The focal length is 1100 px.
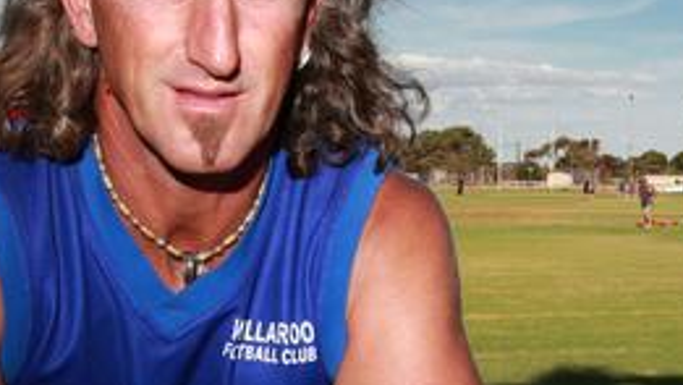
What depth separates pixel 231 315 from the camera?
247 cm

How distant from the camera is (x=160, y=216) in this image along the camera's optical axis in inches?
98.2

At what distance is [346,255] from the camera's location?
248 cm

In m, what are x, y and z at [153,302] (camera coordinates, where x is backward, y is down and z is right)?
(-2.40, 0.24, -0.41)

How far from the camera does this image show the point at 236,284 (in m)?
2.48

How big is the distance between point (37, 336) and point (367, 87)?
1210 mm

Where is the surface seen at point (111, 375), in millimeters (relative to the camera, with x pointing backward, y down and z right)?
(-2320, 385, -482)

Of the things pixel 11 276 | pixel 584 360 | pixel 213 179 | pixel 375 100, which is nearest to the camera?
pixel 11 276

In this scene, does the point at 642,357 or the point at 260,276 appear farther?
the point at 642,357

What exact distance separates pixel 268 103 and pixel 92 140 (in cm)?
47

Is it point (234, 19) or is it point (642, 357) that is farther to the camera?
point (642, 357)

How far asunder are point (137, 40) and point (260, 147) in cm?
39

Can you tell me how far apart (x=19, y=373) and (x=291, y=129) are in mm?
933

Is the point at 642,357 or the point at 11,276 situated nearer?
the point at 11,276

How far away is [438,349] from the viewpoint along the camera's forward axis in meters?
2.35

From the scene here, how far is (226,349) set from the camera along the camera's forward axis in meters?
2.47

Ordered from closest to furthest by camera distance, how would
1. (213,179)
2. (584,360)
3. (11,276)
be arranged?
(11,276)
(213,179)
(584,360)

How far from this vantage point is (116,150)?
2.55m

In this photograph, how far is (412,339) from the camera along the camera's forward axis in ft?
7.79

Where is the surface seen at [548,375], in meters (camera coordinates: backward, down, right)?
(-11.04, 1.86, 2.10)

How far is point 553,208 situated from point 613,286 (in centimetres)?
4096

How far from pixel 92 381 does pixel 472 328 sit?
40.8 ft

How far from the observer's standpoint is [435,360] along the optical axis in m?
2.34
